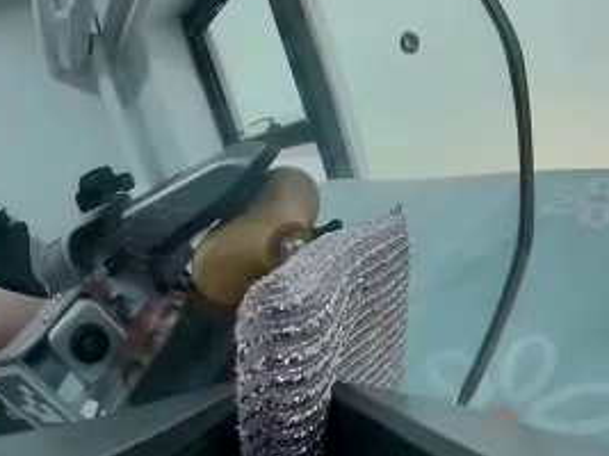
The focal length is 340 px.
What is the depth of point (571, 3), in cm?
59.5
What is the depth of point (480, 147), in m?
0.96
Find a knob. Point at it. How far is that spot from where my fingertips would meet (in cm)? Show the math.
Where the fingertips would meet: pixel (274, 375), depth ≈ 10.7 cm
Knob: pixel (252, 235), depth ≈ 13.7 cm
Forward = object depth − fingertip depth = 13.7 − 10.7 = 3.0 cm
Right of the fingertips ≈ -1.0 cm
Down from the fingertips ≈ -4.4 cm
Straight-line distance = √(forward² + right² + down²) = √(3.0² + (-1.0)² + (-4.4)²) = 5.4 cm
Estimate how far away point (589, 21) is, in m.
0.58
